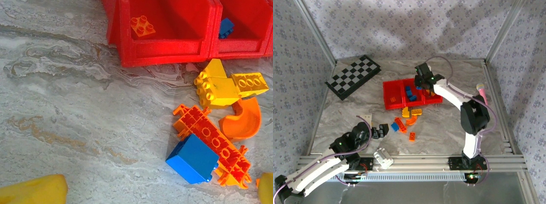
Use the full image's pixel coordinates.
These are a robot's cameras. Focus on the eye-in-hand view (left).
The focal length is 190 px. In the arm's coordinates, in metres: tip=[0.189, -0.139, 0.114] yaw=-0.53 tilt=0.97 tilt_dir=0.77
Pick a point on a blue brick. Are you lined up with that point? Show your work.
Blue brick: at (193, 159)
Going straight down, the gripper lands at: (121, 197)
Error right in the picture ~ 0.061 m
Error up in the picture ~ 0.034 m
Picture right, in the arm's axes = (cos(yaw), sin(yaw)) = (cos(-0.53), sin(-0.53)) = (0.863, -0.506)
Picture up, in the arm's axes = (-sin(yaw), cos(yaw)) = (0.506, 0.863)
Move = error right * picture right + error up * picture up = 0.061 * (0.863, -0.506) + 0.034 * (0.506, 0.863) = (0.070, -0.002) m
Target = tip + move = (0.189, -0.139) + (0.070, -0.002) = (0.259, -0.141) m
Distance to move = sqrt(0.070**2 + (-0.002)**2) = 0.070 m
Lined up (within 0.02 m)? 0.070 >= 0.02, so no
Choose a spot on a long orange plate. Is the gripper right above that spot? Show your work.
Long orange plate: at (214, 142)
Going straight down, the gripper lands at: (121, 197)
Error right in the picture ~ 0.098 m
Error up in the picture ~ 0.060 m
Picture right, in the arm's axes = (cos(yaw), sin(yaw)) = (cos(-0.53), sin(-0.53)) = (0.863, -0.506)
Picture up, in the arm's axes = (-sin(yaw), cos(yaw)) = (0.506, 0.863)
Move = error right * picture right + error up * picture up = 0.098 * (0.863, -0.506) + 0.060 * (0.506, 0.863) = (0.115, 0.002) m
Target = tip + move = (0.189, -0.139) + (0.115, 0.002) = (0.304, -0.137) m
Distance to move = sqrt(0.115**2 + 0.002**2) = 0.115 m
Lined up (within 0.02 m)? 0.115 >= 0.02, so no
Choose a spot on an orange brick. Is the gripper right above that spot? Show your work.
Orange brick: at (142, 25)
Going straight down, the gripper lands at: (121, 197)
Error right in the picture ~ 0.005 m
Error up in the picture ~ 0.223 m
Picture right, in the arm's axes = (cos(yaw), sin(yaw)) = (cos(-0.53), sin(-0.53)) = (0.863, -0.506)
Picture up, in the arm's axes = (-sin(yaw), cos(yaw)) = (0.506, 0.863)
Move = error right * picture right + error up * picture up = 0.005 * (0.863, -0.506) + 0.223 * (0.506, 0.863) = (0.117, 0.190) m
Target = tip + move = (0.189, -0.139) + (0.117, 0.190) = (0.306, 0.051) m
Distance to move = sqrt(0.117**2 + 0.190**2) = 0.223 m
Lined up (within 0.02 m)? 0.223 >= 0.02, so no
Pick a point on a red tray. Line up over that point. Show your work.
Red tray: at (161, 49)
Going straight down, the gripper lands at: (121, 197)
Error right in the picture ~ 0.024 m
Error up in the picture ~ 0.158 m
Picture right, in the arm's axes = (cos(yaw), sin(yaw)) = (cos(-0.53), sin(-0.53)) = (0.863, -0.506)
Picture up, in the arm's axes = (-sin(yaw), cos(yaw)) = (0.506, 0.863)
Move = error right * picture right + error up * picture up = 0.024 * (0.863, -0.506) + 0.158 * (0.506, 0.863) = (0.101, 0.124) m
Target = tip + move = (0.189, -0.139) + (0.101, 0.124) = (0.290, -0.015) m
Distance to move = sqrt(0.101**2 + 0.124**2) = 0.160 m
Lined up before the move (within 0.02 m)? 0.160 >= 0.02, so no
